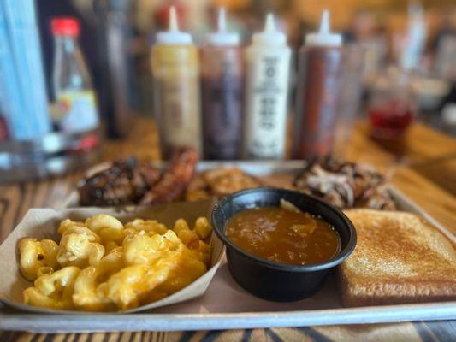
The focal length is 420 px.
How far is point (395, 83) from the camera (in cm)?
77.7
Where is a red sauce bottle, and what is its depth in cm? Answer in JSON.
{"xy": [318, 92], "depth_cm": 57.6}
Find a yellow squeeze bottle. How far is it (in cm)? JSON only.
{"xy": [177, 89], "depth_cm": 57.6}
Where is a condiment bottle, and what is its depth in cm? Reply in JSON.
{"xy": [222, 92], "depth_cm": 58.0}
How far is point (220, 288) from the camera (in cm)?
38.5
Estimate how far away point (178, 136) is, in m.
0.602
